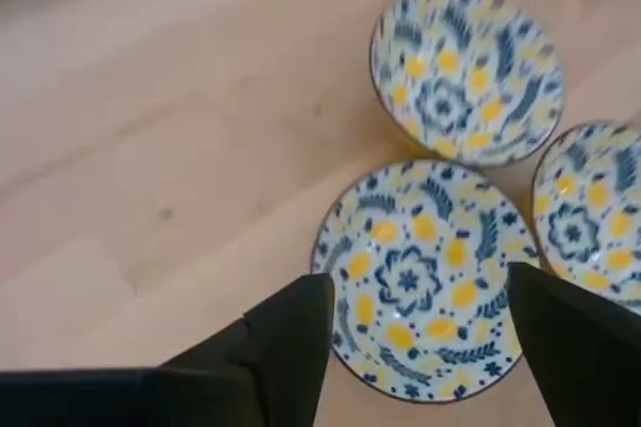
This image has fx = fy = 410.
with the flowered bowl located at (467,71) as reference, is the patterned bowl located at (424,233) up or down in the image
down
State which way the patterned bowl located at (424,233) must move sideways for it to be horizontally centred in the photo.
left
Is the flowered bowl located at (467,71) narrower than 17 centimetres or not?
yep
